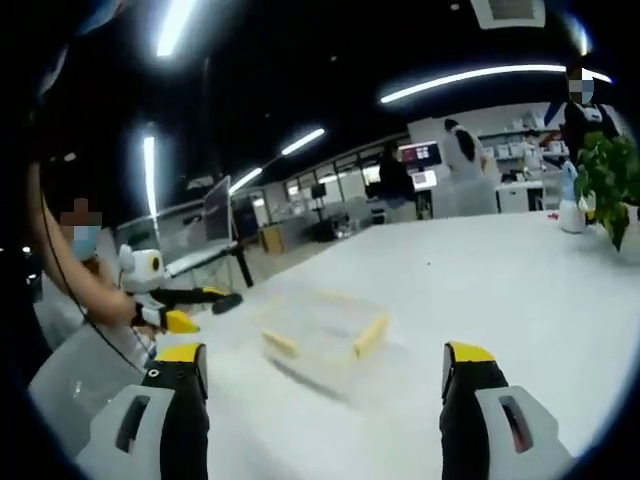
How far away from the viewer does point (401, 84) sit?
approx. 2.84 m

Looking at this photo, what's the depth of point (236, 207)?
approx. 4.94 m

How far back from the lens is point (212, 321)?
approx. 0.47 m

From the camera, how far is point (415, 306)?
approx. 0.33 m

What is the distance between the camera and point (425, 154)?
approx. 2.73 m

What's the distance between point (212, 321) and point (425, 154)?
approx. 3.32 m

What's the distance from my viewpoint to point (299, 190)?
approx. 5.34 m

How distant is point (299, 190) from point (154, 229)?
approx. 3.91 m

